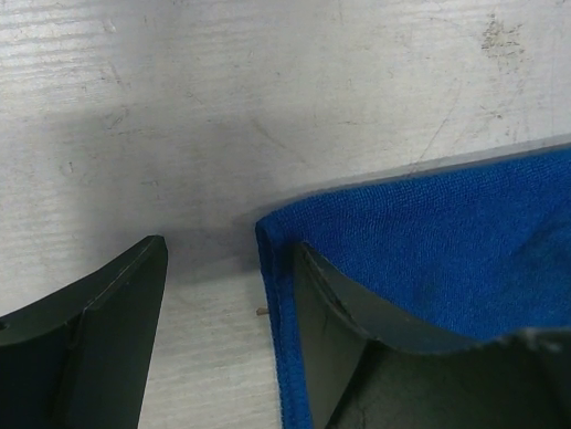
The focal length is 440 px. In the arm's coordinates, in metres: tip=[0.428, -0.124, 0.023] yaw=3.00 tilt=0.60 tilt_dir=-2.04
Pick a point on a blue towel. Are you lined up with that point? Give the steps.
Blue towel: pixel (485, 249)
Going straight down, the gripper lands at: (223, 239)
Gap right in the picture: about 0.111 m
Gap up in the picture: about -0.013 m
Picture right, in the arm's axes = (cos(yaw), sin(yaw)) = (cos(3.00), sin(3.00)) = (-0.990, 0.141)
Picture up, in the arm's axes = (-sin(yaw), cos(yaw)) = (-0.141, -0.990)
Move = gap right * picture right + gap up * picture up = 0.111 * (-0.990, 0.141) + (-0.013) * (-0.141, -0.990) = (-0.108, 0.029) m
New position = tip + move = (0.428, -0.124) + (-0.108, 0.029) = (0.320, -0.095) m
Length of the move = sqrt((-0.108)^2 + 0.029^2) = 0.112 m
Lined up (within 0.02 m)? 0.112 >= 0.02, so no
